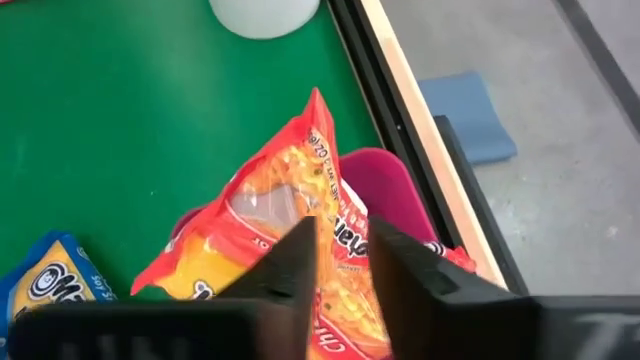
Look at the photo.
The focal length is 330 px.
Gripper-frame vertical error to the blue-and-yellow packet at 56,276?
78 millimeters down.
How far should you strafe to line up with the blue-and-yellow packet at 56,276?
183 millimeters to the left.
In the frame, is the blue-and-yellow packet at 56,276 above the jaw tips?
No.
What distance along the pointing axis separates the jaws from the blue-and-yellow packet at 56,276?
80 millimeters.
